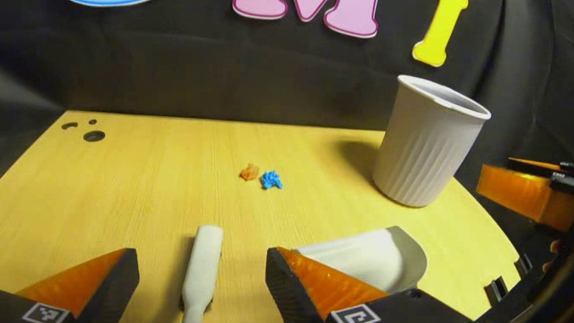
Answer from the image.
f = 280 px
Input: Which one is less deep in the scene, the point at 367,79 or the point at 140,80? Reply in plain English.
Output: That would be the point at 140,80.
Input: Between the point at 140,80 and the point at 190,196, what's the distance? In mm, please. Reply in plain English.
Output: 347 millimetres or so.
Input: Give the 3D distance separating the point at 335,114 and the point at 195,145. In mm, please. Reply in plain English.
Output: 395 millimetres or so.
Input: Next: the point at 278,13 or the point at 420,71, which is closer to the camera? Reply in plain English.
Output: The nearer one is the point at 278,13.
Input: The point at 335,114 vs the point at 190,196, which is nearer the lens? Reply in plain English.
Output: The point at 190,196 is nearer the lens.
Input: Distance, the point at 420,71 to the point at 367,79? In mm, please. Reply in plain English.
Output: It comes to 180 millimetres.
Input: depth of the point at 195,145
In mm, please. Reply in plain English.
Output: About 570 millimetres from the camera.
